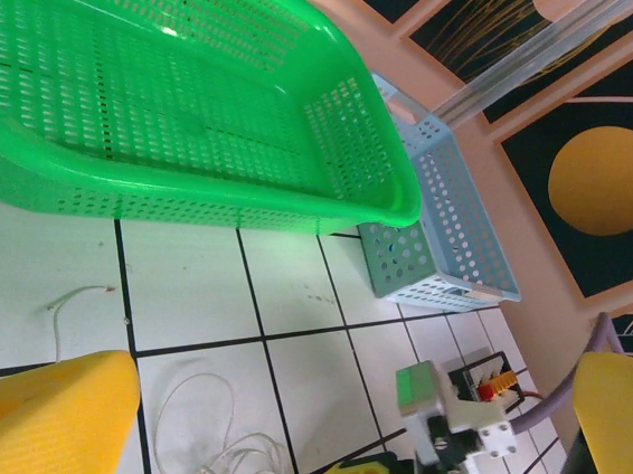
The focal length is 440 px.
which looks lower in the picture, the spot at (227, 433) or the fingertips In the picture, the spot at (227, 433) appears lower than the fingertips.
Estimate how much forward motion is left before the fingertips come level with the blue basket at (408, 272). 30.4 centimeters from the fingertips.
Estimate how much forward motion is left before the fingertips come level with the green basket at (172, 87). 32.9 centimeters from the fingertips.
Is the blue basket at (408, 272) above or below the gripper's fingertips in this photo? In the photo, the blue basket at (408, 272) is above the gripper's fingertips.
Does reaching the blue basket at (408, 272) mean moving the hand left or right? I'm going with right.
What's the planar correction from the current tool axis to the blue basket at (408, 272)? Go 5.8 centimeters right and 17.9 centimeters down.
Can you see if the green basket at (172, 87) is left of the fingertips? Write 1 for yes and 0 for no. 1
